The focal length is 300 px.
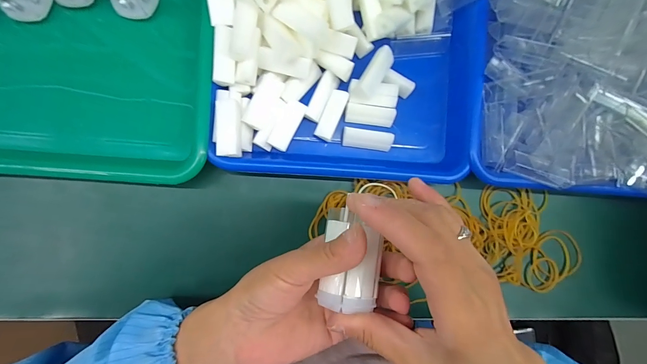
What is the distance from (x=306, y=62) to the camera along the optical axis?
0.843ft

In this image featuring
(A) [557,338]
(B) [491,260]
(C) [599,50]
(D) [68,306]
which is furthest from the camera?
(A) [557,338]

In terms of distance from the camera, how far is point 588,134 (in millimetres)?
260

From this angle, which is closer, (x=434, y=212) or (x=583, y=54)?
(x=434, y=212)

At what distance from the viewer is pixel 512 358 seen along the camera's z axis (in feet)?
0.521

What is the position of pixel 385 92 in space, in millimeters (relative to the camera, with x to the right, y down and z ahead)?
(57, -82, 280)

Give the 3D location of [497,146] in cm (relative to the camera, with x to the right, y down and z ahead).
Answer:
(15.9, -3.2, 27.8)

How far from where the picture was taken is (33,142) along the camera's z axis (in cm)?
32.1

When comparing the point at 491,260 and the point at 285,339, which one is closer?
the point at 285,339

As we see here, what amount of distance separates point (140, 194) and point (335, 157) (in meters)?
0.417

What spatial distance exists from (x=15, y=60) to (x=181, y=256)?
39.8 cm

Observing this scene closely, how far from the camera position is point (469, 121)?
28.3 cm

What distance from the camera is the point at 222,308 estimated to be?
193 mm

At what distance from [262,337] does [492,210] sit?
25.0cm

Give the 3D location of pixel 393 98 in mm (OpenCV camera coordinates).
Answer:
(65, -78, 283)

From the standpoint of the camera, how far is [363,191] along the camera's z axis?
28.8 centimetres

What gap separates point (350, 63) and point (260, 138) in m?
0.103

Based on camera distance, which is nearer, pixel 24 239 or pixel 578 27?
pixel 578 27

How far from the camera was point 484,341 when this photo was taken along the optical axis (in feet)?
0.470

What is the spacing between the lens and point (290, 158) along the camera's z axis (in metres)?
0.287

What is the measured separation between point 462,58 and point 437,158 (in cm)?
9.9

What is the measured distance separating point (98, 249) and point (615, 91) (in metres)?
0.693

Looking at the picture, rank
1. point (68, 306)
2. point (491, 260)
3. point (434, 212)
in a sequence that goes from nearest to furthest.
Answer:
point (434, 212) → point (491, 260) → point (68, 306)
